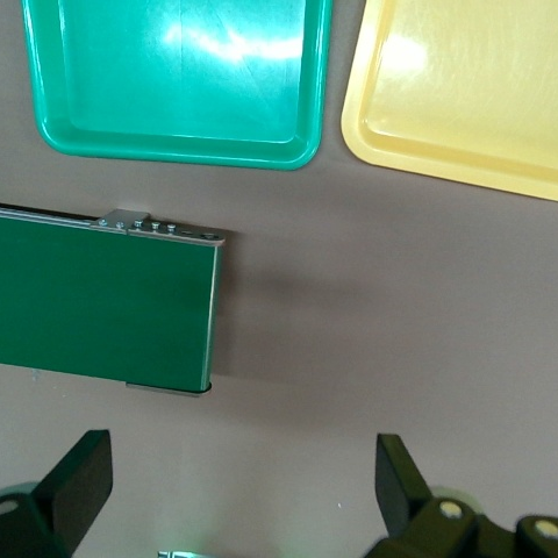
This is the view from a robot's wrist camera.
The lateral move that lines the hand up with the yellow tray near [513, 95] is 218 mm right.
Pointing the TCP at the yellow tray near [513, 95] means moving it in the image up.
